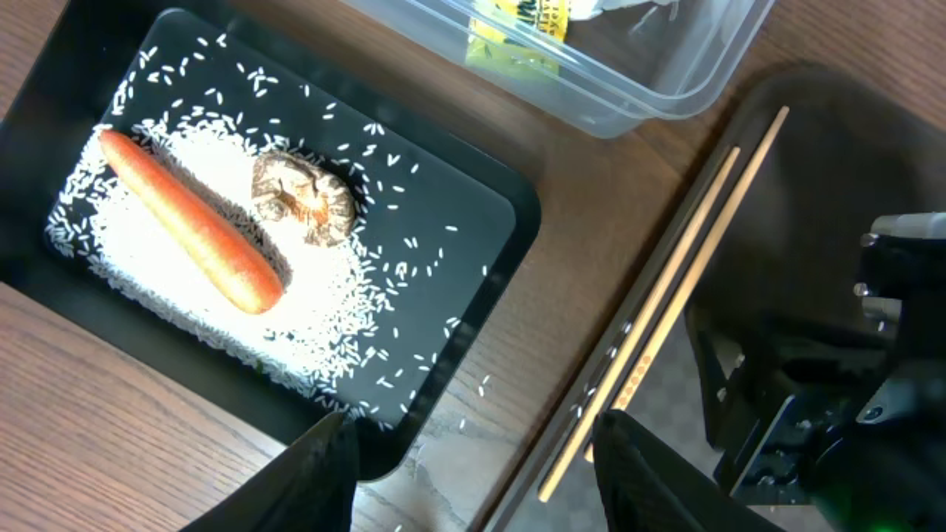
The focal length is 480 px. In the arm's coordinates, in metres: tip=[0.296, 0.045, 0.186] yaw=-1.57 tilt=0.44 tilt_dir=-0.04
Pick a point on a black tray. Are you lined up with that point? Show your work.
Black tray: at (99, 36)
Where the gripper would land: (469, 318)
Offset right in the image ≈ -0.210 m
Offset up in the image ≈ 0.159 m
Image right, in the arm's axes = (cos(yaw), sin(yaw)) = (cos(-1.57), sin(-1.57)) = (0.001, -1.000)
Image up, in the arm's axes = (-sin(yaw), cos(yaw)) = (1.000, 0.001)
Move = offset right × image right + offset up × image up = -0.210 × (0.001, -1.000) + 0.159 × (1.000, 0.001) = (0.159, 0.210) m
Target = tip + move = (0.296, 0.045) + (0.159, 0.210) = (0.455, 0.255) m
Distance to move = √(0.159² + 0.210²) = 0.263 m
Lined up (within 0.02 m)? 0.263 ≥ 0.02, so no
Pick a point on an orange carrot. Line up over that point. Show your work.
Orange carrot: at (238, 271)
Where the gripper would land: (469, 318)
Offset right in the image ≈ -0.127 m
Offset up in the image ≈ 0.028 m
Image right, in the arm's axes = (cos(yaw), sin(yaw)) = (cos(-1.57), sin(-1.57)) = (0.001, -1.000)
Image up, in the arm's axes = (-sin(yaw), cos(yaw)) = (1.000, 0.001)
Move = offset right × image right + offset up × image up = -0.127 × (0.001, -1.000) + 0.028 × (1.000, 0.001) = (0.028, 0.127) m
Target = tip + move = (0.296, 0.045) + (0.028, 0.127) = (0.324, 0.172) m
Distance to move = √(0.028² + 0.127²) = 0.130 m
Already lined up (within 0.02 m)? 0.130 ≥ 0.02, so no
